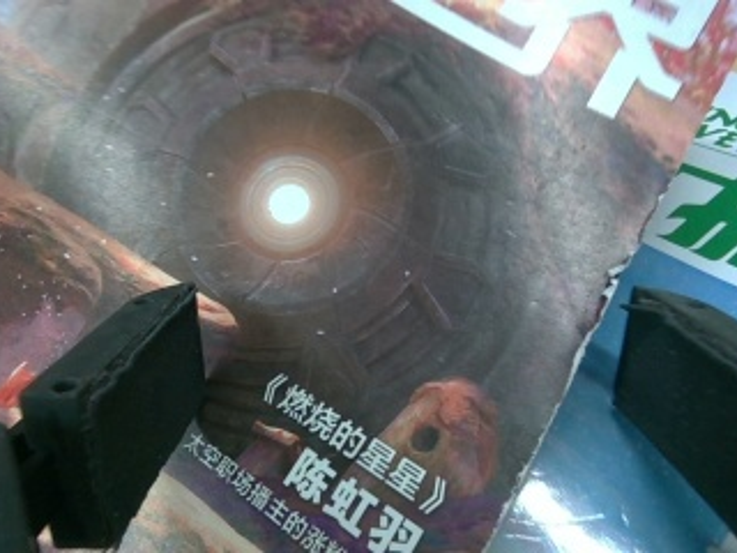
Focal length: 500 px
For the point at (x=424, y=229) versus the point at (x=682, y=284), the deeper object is the point at (x=682, y=284).
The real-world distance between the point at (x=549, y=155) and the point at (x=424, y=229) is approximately 25 mm.
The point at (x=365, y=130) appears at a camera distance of 94 mm.
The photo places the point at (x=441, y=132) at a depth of 91 mm.
